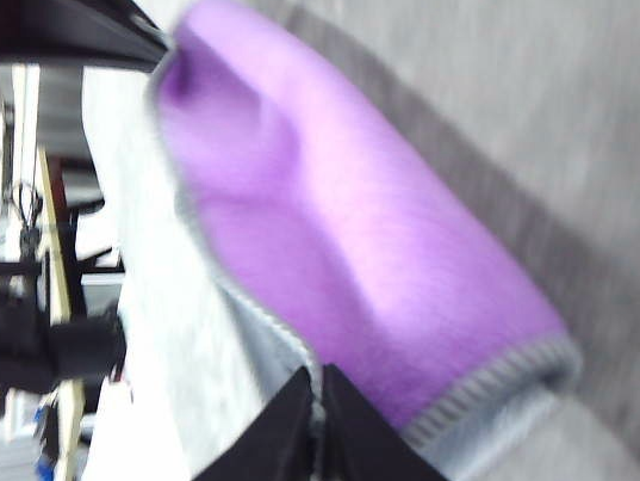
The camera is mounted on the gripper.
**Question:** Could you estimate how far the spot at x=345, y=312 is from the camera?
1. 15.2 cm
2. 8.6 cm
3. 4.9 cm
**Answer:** 1. 15.2 cm

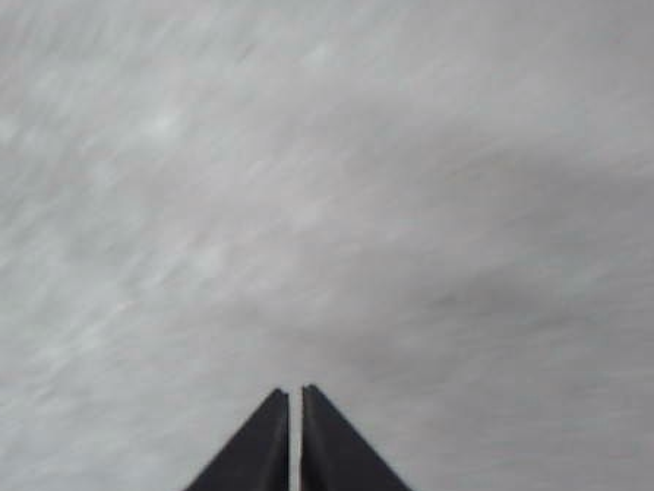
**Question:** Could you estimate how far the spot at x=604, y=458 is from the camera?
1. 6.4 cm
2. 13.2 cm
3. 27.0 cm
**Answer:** 3. 27.0 cm

